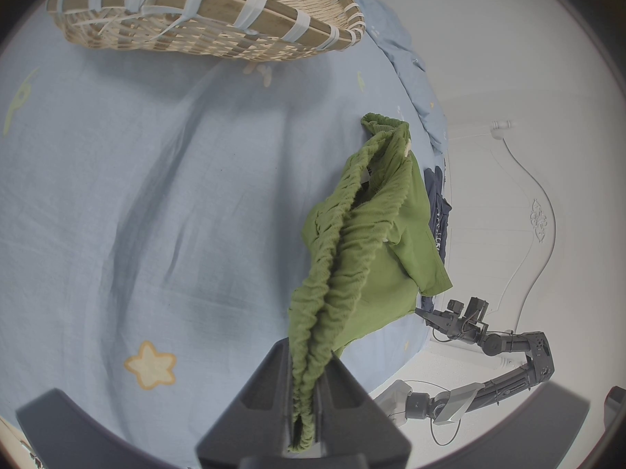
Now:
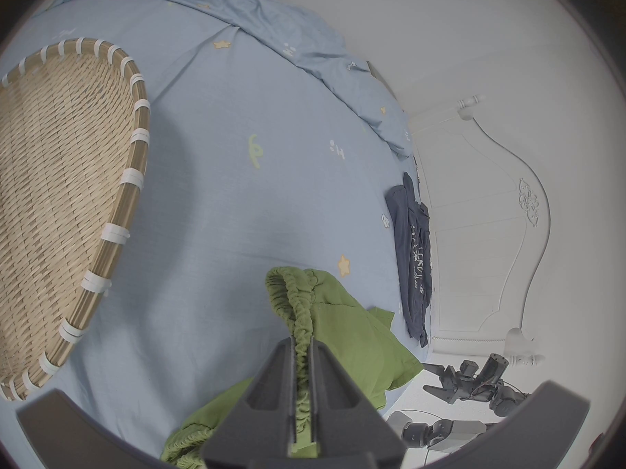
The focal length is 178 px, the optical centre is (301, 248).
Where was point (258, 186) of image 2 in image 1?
[362, 102]
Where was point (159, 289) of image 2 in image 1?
[303, 112]
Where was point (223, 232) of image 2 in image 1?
[344, 111]
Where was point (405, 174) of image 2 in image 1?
[437, 167]
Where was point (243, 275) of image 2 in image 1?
[352, 146]
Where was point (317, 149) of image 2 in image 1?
[390, 106]
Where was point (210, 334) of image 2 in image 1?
[327, 171]
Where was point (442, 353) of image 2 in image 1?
[438, 342]
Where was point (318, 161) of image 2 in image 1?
[391, 114]
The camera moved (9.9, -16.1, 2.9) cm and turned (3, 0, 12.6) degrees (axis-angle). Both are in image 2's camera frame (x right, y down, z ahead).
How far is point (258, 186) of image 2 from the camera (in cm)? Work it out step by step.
Match in image 1: (362, 102)
Lens distortion: too large to triangulate
Depth ≈ 21.1 cm
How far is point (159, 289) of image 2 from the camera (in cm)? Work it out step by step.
Match in image 1: (303, 112)
Lens distortion: too large to triangulate
Depth ≈ 13.0 cm
